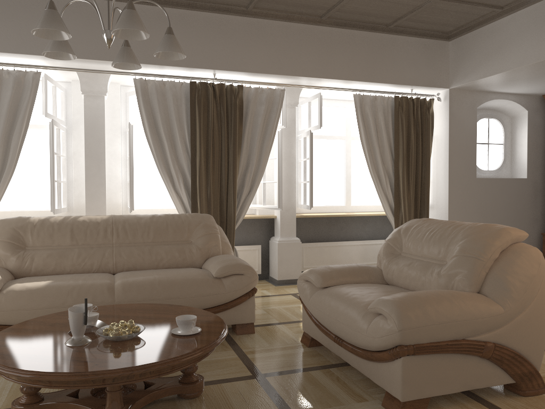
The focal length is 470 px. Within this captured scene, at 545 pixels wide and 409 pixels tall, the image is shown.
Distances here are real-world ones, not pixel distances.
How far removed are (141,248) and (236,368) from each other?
1423 millimetres

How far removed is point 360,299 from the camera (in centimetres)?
275

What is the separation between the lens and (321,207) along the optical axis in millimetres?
6208

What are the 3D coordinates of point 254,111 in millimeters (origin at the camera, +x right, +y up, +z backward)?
(-196, 992, -5041)

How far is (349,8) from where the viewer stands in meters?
4.68

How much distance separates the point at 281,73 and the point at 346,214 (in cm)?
199

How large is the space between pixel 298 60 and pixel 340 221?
7.26ft

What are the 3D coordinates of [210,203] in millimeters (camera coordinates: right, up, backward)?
(-625, 13, -4760)

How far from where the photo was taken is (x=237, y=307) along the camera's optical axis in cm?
360

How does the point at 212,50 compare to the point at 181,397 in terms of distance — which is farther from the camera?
the point at 212,50

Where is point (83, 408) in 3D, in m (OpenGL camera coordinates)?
(-0.90, -0.97, -2.24)

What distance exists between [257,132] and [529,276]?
3128 millimetres

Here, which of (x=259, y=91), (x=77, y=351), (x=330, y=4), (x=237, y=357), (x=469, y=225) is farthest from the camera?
(x=259, y=91)

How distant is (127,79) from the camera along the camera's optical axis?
5.06 meters

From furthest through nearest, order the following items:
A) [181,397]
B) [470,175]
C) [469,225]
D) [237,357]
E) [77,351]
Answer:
[470,175], [237,357], [469,225], [181,397], [77,351]

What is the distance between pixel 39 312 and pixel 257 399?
5.31 feet

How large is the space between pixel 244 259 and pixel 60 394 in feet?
11.1

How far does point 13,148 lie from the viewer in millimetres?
4276

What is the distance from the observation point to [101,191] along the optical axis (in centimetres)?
487

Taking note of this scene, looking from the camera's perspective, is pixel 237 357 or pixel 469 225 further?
pixel 237 357

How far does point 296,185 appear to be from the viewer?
20.0 ft

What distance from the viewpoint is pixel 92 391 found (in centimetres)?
243
